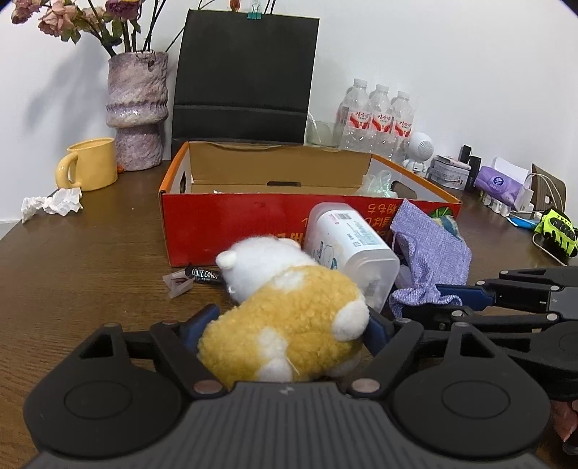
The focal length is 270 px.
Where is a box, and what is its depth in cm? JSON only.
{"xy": [221, 194], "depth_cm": 20.2}
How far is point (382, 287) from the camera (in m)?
0.182
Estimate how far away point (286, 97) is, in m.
0.456
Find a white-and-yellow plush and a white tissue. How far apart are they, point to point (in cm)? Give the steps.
White-and-yellow plush: pixel (300, 328), depth ≈ 11.3 cm
White tissue: pixel (65, 201), depth ≈ 29.2 cm
Difference in the image plane ≈ 34.7 cm
Depth difference = 29.2 - 11.3 = 17.9 cm
Straight-line distance = √(difference in the image plane² + depth difference²) = √(34.7² + 17.9²) = 39.0 cm
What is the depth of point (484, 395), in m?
0.045
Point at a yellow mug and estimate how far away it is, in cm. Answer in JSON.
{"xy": [89, 162], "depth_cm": 34.2}
